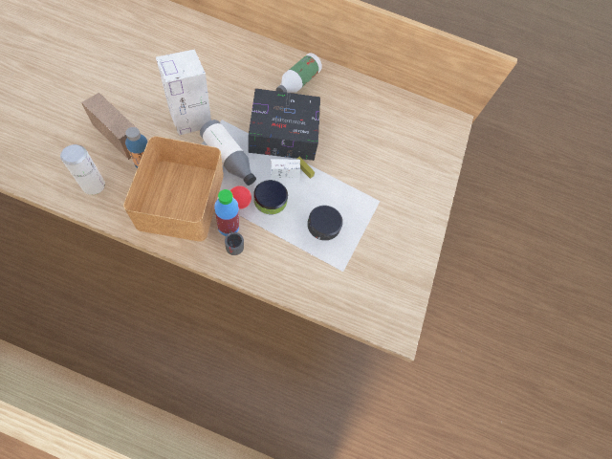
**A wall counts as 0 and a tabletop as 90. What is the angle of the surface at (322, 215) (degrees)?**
approx. 90 deg

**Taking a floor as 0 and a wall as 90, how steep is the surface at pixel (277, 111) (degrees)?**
approx. 0 deg

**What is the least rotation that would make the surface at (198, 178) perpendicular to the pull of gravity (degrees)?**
approx. 0 deg

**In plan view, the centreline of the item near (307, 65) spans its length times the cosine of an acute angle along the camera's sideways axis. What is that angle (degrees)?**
approx. 53 deg

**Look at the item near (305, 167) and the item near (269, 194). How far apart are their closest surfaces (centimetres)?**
approx. 8 centimeters

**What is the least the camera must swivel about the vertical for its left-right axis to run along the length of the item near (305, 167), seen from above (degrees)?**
approx. 49 deg

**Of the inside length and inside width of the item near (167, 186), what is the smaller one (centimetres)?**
approx. 17 centimeters

